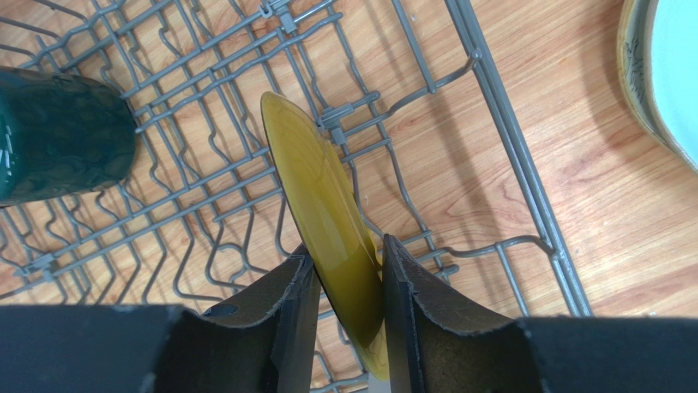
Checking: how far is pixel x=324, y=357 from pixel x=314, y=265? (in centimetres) 20.4
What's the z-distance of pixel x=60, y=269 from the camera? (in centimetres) 31.7
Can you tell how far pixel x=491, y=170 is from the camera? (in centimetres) 23.9
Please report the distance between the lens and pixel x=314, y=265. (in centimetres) 11.3
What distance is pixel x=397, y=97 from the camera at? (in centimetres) 24.2
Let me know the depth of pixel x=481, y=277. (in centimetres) 25.3
